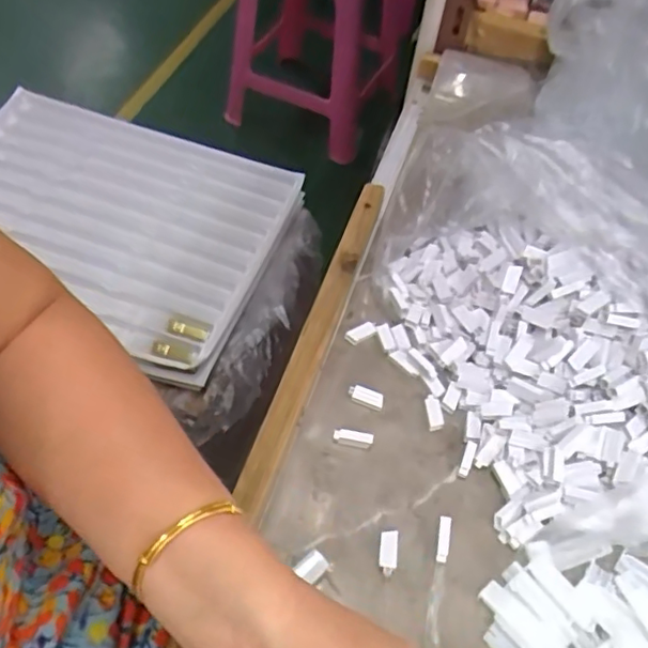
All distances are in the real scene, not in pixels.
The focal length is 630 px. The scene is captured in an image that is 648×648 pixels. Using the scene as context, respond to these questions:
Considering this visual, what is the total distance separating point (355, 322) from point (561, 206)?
169 millimetres

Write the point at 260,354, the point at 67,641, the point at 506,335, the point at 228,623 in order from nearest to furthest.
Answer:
the point at 228,623 → the point at 67,641 → the point at 506,335 → the point at 260,354

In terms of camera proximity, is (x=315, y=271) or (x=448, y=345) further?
(x=315, y=271)

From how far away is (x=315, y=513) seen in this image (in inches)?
15.03

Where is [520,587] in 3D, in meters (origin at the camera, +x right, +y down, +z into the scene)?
(0.112, 0.150, 0.357)

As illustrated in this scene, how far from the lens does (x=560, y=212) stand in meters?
0.45

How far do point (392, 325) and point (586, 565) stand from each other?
0.20 m

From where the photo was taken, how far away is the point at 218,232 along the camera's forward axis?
74.2 cm

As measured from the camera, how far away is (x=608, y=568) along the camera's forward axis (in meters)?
0.38

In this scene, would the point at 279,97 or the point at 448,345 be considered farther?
the point at 279,97

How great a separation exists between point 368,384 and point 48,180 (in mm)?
536

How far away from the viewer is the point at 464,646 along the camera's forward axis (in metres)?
0.35

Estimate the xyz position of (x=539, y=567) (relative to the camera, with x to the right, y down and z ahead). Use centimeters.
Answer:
(12.4, 14.0, 36.1)

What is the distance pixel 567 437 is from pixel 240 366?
1.207ft

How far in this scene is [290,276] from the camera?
2.443 ft

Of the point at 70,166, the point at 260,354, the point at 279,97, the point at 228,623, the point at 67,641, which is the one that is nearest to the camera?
the point at 228,623

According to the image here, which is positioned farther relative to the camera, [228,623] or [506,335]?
[506,335]

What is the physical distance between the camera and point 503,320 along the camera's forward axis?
44.5cm

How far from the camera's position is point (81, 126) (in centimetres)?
82.6

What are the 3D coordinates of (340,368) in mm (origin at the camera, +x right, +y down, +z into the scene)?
(12, 32, 446)

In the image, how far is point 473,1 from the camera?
2.218ft

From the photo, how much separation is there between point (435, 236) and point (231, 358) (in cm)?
28.0

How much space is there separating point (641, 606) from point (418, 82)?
545mm
